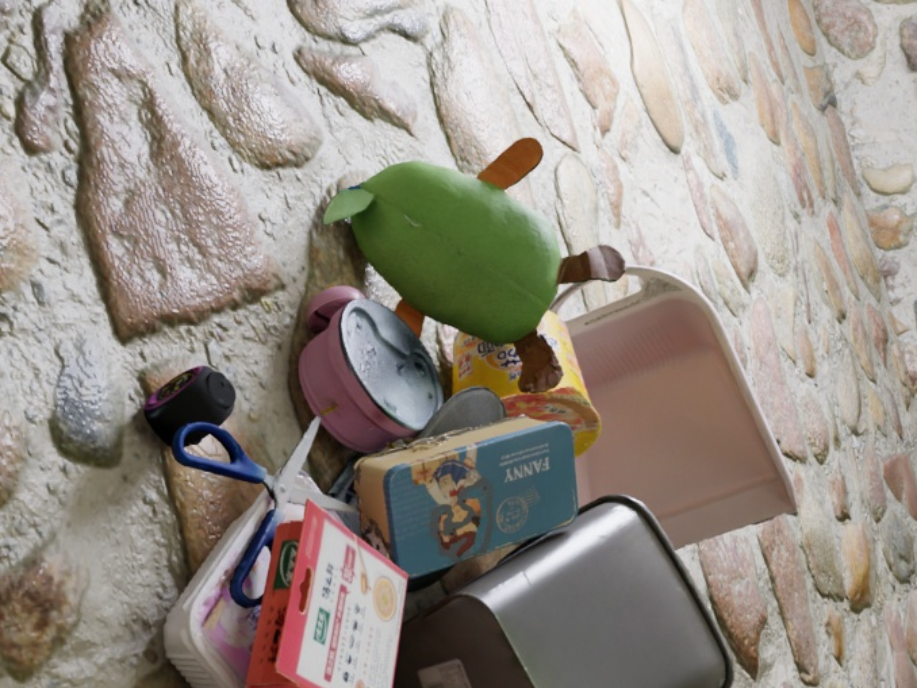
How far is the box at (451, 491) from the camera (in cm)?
93.6
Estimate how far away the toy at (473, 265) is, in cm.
105.9
